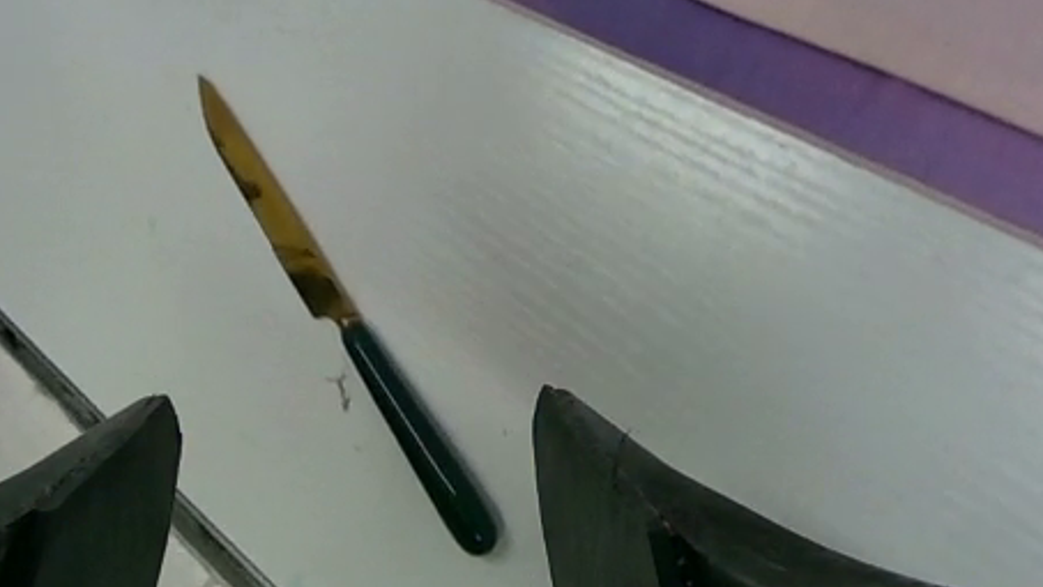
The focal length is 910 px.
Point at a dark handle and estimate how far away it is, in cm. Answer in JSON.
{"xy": [424, 445], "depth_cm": 27.7}
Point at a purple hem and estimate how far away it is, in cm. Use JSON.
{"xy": [1014, 176], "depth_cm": 20.9}
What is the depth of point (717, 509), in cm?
9.4
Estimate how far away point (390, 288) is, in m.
0.293
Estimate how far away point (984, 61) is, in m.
0.212
